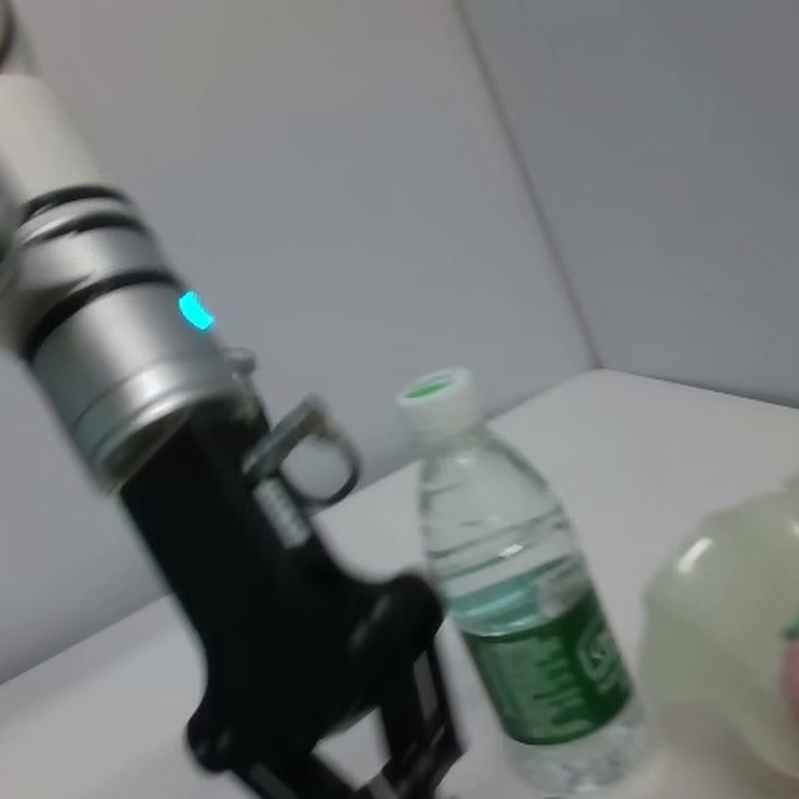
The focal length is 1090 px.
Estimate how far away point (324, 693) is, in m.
0.314
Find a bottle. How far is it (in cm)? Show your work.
Position in the image: (508, 573)
Opposite edges: (421, 379), (607, 783)
Apparent size = √((607 - 421)² + (783 - 379)²) = 445 px
Actual size ≈ 18.2 cm
Distance = focal length × actual size / apparent size = 1090 × 18.2 / 445 = 44.6 cm
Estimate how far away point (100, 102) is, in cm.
77.9
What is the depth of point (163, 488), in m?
0.317
